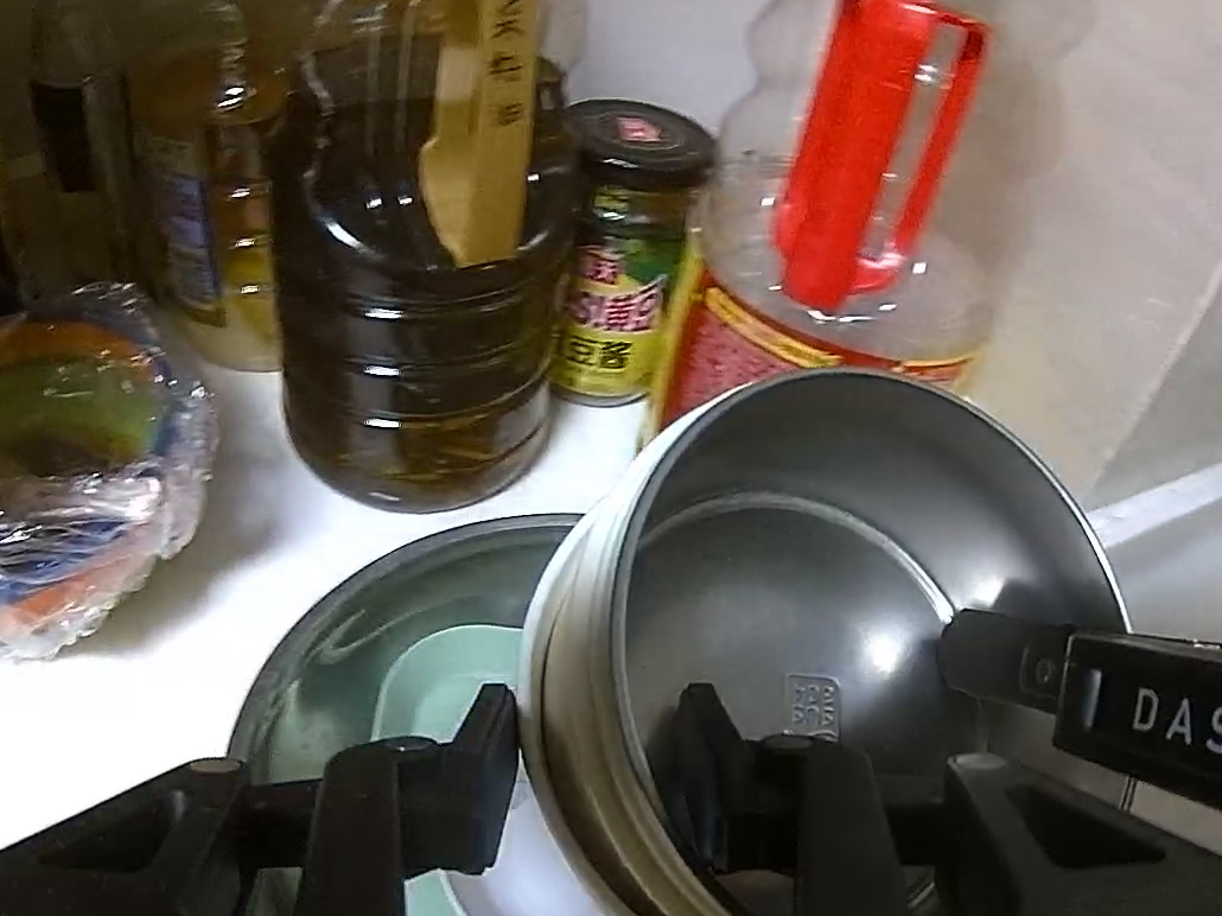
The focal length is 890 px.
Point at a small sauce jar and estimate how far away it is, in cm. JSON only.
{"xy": [627, 259], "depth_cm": 34.5}
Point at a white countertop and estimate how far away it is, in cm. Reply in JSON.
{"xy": [34, 685], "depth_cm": 26.4}
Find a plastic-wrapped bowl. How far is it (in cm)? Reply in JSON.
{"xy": [23, 497], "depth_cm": 22.4}
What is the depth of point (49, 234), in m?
0.340
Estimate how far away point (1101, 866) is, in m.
0.070
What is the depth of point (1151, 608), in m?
0.370
